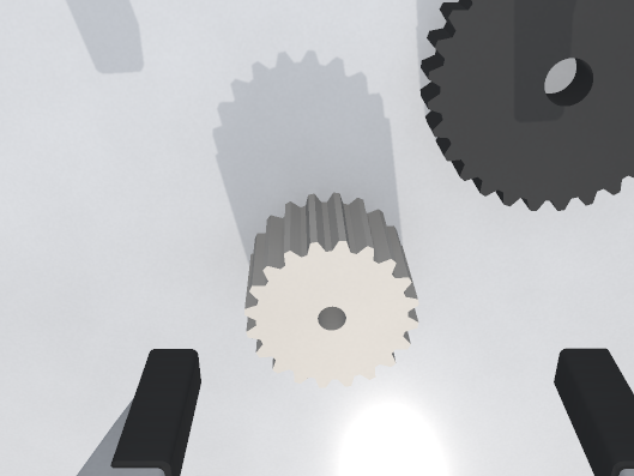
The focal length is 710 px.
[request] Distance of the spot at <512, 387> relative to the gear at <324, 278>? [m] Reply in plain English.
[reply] roughly 0.073 metres
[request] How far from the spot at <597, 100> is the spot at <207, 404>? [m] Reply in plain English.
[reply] About 0.119 metres apart.
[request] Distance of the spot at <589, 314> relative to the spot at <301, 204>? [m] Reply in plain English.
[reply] Close to 0.077 metres.
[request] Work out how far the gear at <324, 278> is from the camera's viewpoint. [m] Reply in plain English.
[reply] 0.142 metres or so.
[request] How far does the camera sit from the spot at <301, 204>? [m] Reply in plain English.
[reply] The spot at <301, 204> sits about 0.160 metres away.
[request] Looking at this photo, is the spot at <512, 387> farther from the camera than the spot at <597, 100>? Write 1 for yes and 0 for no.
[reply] 1
